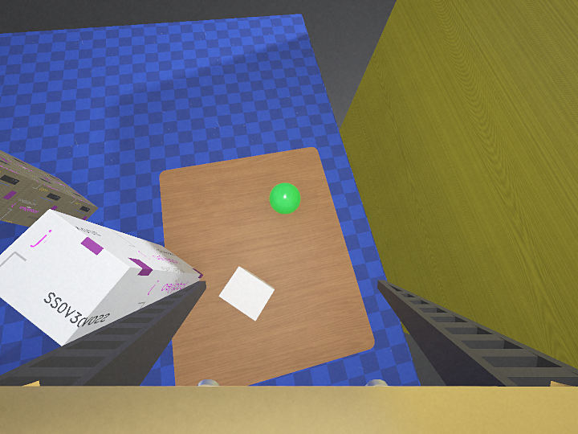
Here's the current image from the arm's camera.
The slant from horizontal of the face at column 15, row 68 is 0°.
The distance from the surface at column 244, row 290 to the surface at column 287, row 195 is 16.6 cm.
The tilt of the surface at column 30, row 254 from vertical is 90°.
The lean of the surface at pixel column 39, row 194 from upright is 0°.
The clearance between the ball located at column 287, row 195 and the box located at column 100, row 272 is 16.2 cm.
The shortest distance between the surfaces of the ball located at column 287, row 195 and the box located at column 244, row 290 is 11.1 cm.
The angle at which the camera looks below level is 73°.
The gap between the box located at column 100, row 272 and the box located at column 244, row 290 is 5.9 cm.
